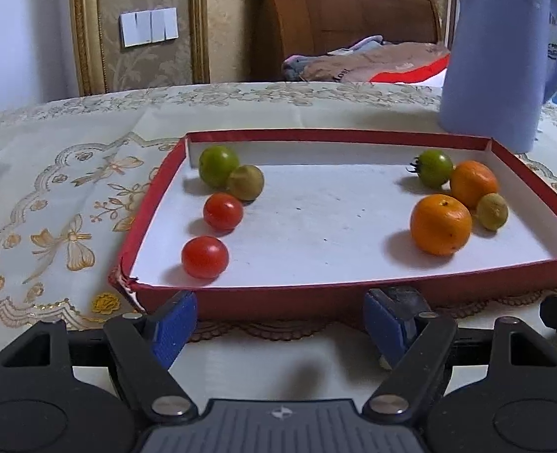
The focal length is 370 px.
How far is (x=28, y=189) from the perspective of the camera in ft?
1.005

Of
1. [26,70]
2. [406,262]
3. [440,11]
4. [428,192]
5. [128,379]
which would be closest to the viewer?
[128,379]

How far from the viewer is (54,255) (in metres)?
0.223

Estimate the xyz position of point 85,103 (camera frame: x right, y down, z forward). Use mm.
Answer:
(-326, -203, 542)

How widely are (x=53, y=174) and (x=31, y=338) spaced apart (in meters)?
0.318

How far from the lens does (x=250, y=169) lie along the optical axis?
0.280 m

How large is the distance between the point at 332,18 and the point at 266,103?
1041mm

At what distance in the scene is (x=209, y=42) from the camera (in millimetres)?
1045

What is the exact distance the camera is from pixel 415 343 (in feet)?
0.275

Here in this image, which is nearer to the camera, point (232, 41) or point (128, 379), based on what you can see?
point (128, 379)

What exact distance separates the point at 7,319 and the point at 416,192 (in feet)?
1.066

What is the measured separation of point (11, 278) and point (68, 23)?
74.7 centimetres

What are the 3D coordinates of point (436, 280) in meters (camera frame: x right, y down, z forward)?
(0.081, 0.028, 0.177)

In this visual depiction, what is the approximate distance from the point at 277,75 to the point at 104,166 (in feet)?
3.066

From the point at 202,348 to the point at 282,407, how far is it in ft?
0.422

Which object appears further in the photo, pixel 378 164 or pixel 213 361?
pixel 378 164

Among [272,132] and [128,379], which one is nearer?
[128,379]

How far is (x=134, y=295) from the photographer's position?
17.2cm

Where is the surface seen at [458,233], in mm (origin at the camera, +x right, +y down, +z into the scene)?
(116, 6, 220)

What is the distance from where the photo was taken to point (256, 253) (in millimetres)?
241

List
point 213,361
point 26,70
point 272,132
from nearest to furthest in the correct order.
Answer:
point 213,361 → point 272,132 → point 26,70

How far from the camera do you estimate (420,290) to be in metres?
0.181

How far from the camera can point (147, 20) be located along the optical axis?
811 millimetres
